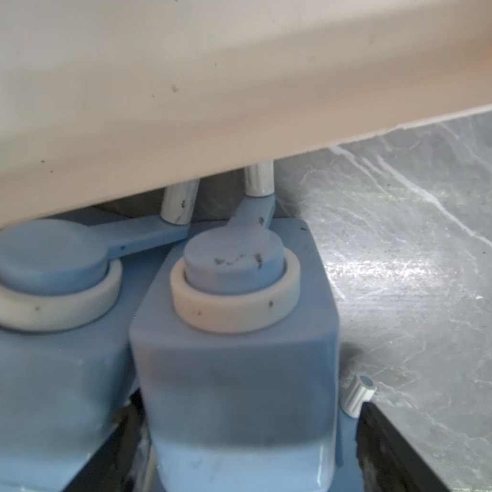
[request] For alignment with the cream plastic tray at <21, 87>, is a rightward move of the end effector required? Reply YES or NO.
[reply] NO.
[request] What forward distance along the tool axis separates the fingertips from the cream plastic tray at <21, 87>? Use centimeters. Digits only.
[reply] 7
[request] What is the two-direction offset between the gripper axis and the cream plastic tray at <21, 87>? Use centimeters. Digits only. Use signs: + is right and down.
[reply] -9, -8
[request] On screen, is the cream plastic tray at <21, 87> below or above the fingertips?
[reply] Above.
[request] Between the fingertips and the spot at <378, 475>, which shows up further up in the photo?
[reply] The fingertips.
